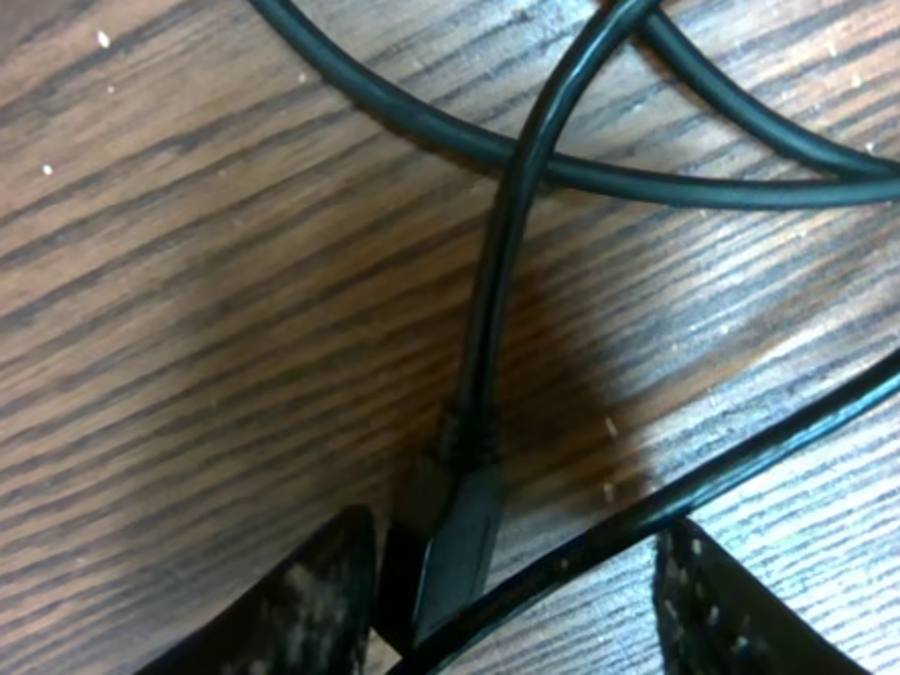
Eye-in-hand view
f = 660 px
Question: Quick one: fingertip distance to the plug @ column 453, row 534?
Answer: 11 millimetres

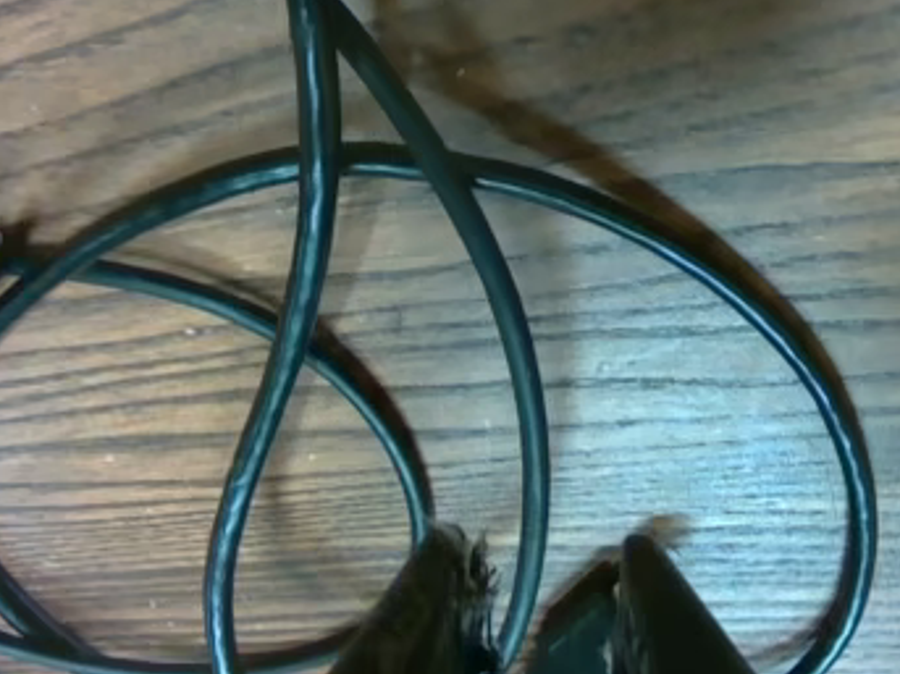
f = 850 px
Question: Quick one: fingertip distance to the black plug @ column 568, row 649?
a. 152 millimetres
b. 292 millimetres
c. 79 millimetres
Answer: c

